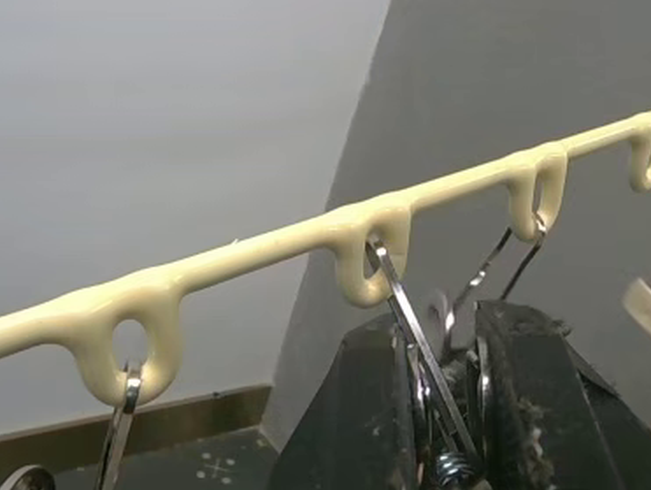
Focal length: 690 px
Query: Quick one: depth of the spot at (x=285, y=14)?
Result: The estimated depth of the spot at (x=285, y=14) from the camera is 34.6in.
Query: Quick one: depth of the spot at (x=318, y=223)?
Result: The estimated depth of the spot at (x=318, y=223) from the camera is 4.1in.
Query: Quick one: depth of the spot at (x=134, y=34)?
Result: The estimated depth of the spot at (x=134, y=34) from the camera is 31.5in.
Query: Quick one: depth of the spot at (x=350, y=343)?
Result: The estimated depth of the spot at (x=350, y=343) from the camera is 3.6in.
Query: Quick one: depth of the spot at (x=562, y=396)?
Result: The estimated depth of the spot at (x=562, y=396) from the camera is 2.8in.
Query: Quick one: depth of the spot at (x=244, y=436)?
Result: The estimated depth of the spot at (x=244, y=436) from the camera is 49.9in.
